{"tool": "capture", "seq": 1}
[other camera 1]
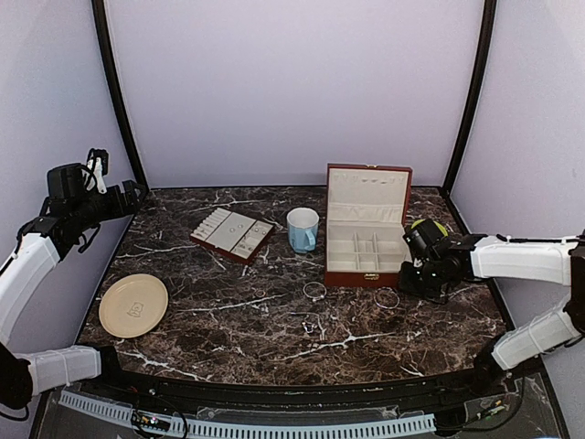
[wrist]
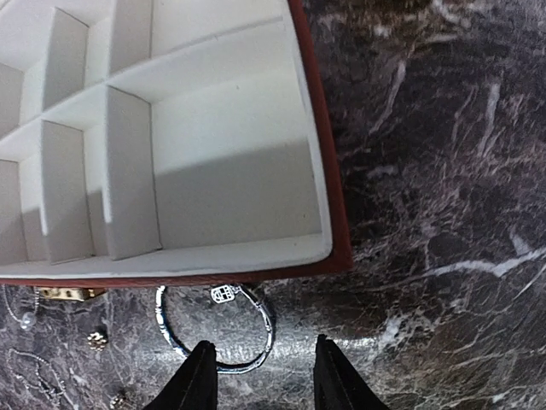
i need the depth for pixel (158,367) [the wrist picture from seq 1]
Approximately 15.3 cm.
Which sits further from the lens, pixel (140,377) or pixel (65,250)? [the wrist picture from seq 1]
Pixel (140,377).
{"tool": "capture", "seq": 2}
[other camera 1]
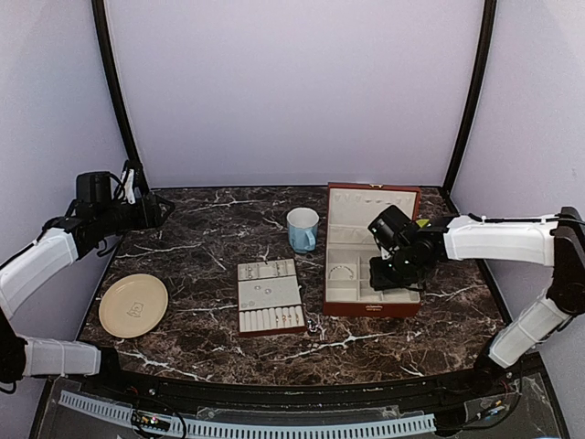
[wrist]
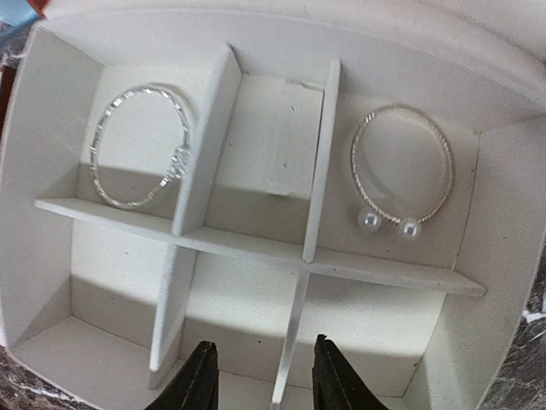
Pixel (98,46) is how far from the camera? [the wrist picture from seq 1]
Approximately 15.1 cm.
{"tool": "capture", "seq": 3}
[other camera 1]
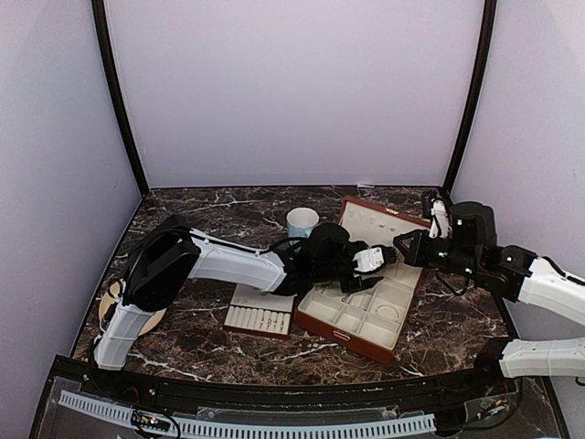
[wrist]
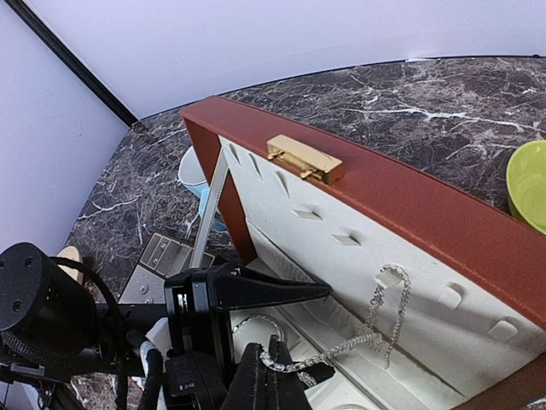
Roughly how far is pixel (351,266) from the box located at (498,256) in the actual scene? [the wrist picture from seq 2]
Approximately 6.9 cm.
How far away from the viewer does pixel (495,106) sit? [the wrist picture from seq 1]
Approximately 10.9 cm.
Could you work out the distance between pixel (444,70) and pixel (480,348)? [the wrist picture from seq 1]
Approximately 14.4 cm.
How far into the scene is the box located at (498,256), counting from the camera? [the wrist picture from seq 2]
Approximately 9.8 cm.
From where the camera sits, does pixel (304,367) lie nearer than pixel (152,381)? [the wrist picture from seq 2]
No.
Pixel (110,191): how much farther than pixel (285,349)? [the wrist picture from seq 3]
Approximately 58.4 cm.
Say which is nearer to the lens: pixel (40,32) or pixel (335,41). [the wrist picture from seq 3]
Pixel (335,41).
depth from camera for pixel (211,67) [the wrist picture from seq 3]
Approximately 61.7 cm.
